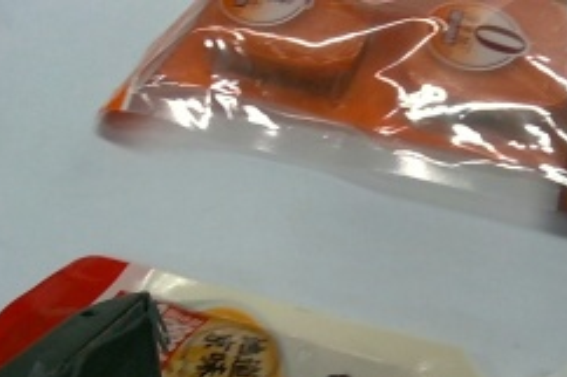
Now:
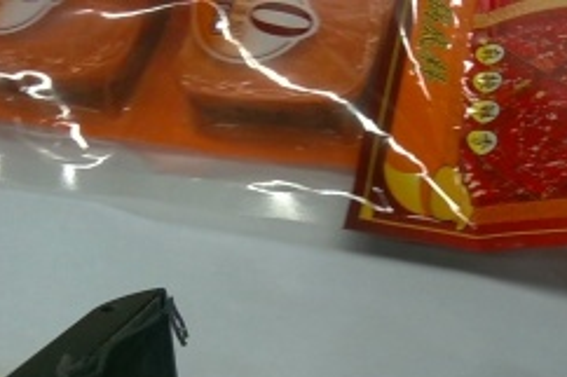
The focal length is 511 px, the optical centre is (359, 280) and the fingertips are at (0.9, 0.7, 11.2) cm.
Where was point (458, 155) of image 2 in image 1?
out of view
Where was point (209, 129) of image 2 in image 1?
[429, 123]
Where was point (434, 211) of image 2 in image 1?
out of view
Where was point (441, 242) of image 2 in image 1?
out of view
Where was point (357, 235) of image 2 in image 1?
[563, 219]
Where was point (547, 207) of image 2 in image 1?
out of view
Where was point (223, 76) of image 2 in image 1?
[451, 79]
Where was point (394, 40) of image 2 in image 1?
out of view
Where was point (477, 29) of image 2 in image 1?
out of view
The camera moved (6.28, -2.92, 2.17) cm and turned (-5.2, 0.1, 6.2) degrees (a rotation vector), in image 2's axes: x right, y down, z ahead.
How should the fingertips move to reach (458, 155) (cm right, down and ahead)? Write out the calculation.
Match in image 1: out of view, so can't triangulate
Depth: about 14.1 cm
Right of the camera = (x - centre x) * depth / focal length = (458 - 359) * 14.1 / 511 = 2.7 cm
Down from the camera = (y - centre y) * depth / focal length = (155 - 280) * 14.1 / 511 = -3.4 cm
From the fingertips = (right, down, depth) - fingertips = (2.7, -3.4, 14.1) - (0.9, 0.7, 11.2) = (1.8, -4.1, 2.9) cm
Between the fingers? no
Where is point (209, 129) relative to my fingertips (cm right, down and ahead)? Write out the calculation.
Match in image 1: (429, 123)
Lens distortion: small
Corrected for the turn = (429, 123) rotated by (5.2, -0.1, -6.2) degrees = (410, 64)
Shift in x = 410 - 209 = 201 px
Pixels from centre = 410 - 359 = 51 px
Depth = (focal length * move right - pixels from centre * move ahead) / shift = (511 * 6.28 - 51 * 2.17) / 201 = (3209.08 - 110.67) / 201 = 3098.41 / 201 = 15.4 cm
Right of the camera = (x - centre x) * depth / focal length = (209 - 359) * 15.4 / 511 = -4.5 cm
Down from the camera = (y - centre y) * depth / focal length = (129 - 280) * 15.4 / 511 = -4.6 cm
From the fingertips = (right, down, depth) - fingertips = (-4.5, -4.6, 15.4) - (0.9, 0.7, 11.2) = (-5.4, -5.3, 4.2) cm
Between the fingers? no
